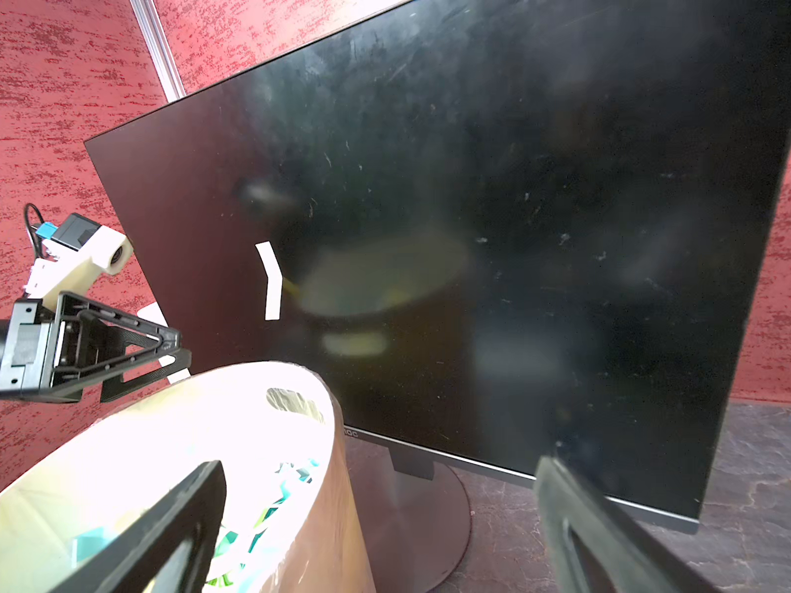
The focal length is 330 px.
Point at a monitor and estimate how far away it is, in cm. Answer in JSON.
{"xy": [495, 178], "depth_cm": 21.3}
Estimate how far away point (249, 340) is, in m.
0.420
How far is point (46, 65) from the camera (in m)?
0.635
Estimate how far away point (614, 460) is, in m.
0.253
